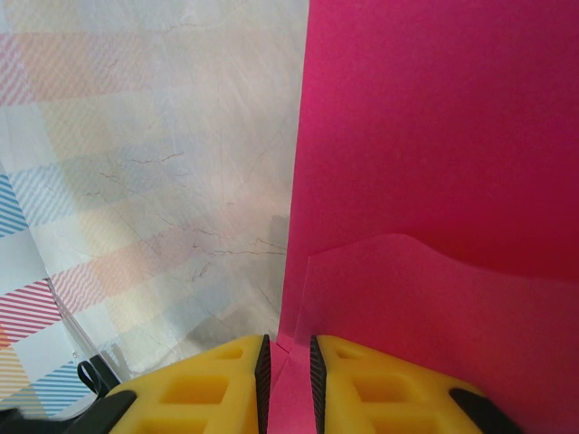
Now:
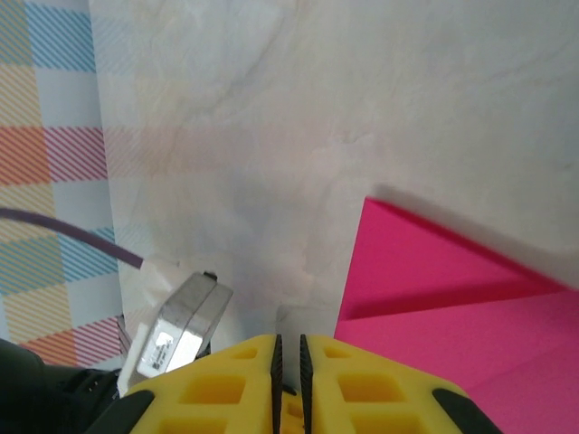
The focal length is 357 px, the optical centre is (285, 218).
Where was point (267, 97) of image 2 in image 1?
out of view
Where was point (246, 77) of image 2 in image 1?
out of view
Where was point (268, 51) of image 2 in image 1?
out of view
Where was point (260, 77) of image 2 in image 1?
out of view
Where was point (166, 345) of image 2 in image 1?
out of view
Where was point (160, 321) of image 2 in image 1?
moved
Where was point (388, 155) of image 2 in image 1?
out of view
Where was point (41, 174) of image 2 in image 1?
out of view
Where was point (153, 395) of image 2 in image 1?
on the gripper
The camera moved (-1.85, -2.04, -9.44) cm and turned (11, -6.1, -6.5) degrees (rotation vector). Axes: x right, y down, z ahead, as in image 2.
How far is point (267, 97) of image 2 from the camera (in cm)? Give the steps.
In image 1: out of view, so can't triangulate
Depth by eye: about 20.1 cm
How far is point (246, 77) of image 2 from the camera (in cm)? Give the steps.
In image 1: out of view, so can't triangulate
Depth by eye: about 21.5 cm
